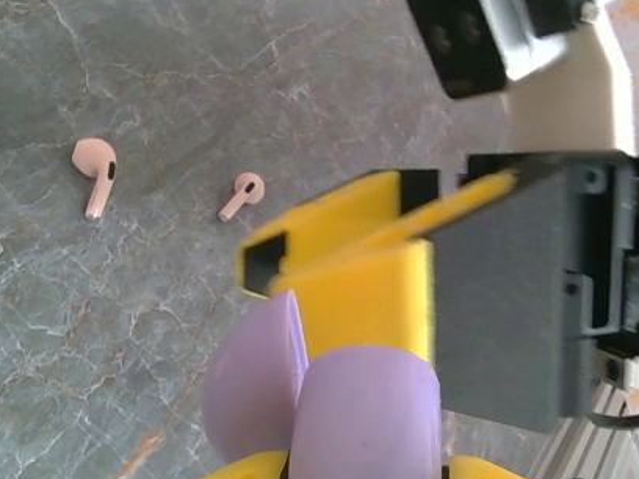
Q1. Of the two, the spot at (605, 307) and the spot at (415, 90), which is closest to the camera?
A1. the spot at (605, 307)

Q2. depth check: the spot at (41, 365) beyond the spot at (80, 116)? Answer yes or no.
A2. no

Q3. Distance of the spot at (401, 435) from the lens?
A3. 7.3 cm

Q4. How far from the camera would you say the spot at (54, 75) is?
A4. 26.4 cm

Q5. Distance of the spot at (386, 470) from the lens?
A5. 7.1 cm

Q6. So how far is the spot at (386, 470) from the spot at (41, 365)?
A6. 19.0 cm

